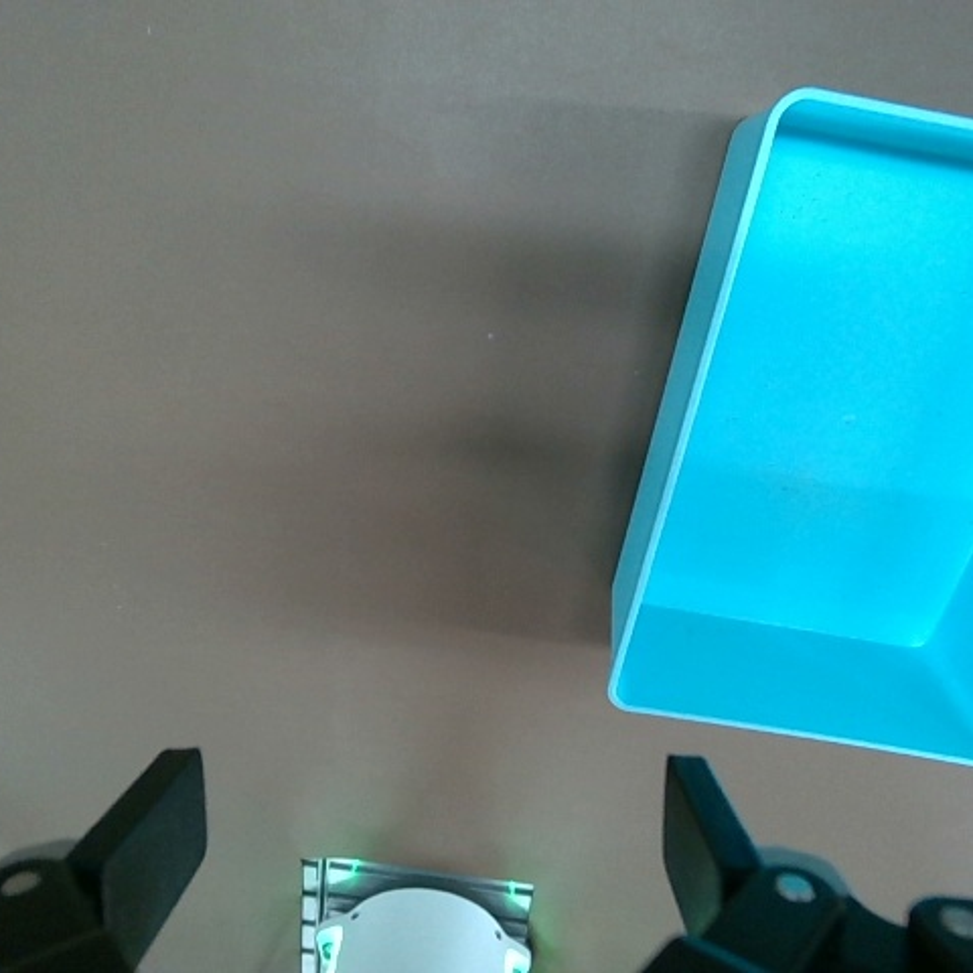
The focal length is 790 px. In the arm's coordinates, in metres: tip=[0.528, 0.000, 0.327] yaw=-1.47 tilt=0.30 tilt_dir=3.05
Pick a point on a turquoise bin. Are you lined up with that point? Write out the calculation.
Turquoise bin: pixel (882, 538)
Where the gripper would land: (501, 367)
Error right in the picture ≈ 0.243 m
Error up in the picture ≈ -0.109 m
Picture right, in the arm's axes = (cos(yaw), sin(yaw)) = (cos(-1.47), sin(-1.47)) = (0.101, -0.995)
Picture up, in the arm's axes = (-sin(yaw), cos(yaw)) = (0.995, 0.101)
Move = error right × picture right + error up × picture up = 0.243 × (0.101, -0.995) + (-0.109) × (0.995, 0.101) = (-0.084, -0.253) m
Target = tip + move = (0.528, 0.000) + (-0.084, -0.253) = (0.444, -0.253) m
Distance to move = √((-0.084)² + (-0.253)²) = 0.267 m
Lined up (within 0.02 m)? 0.267 ≥ 0.02, so no
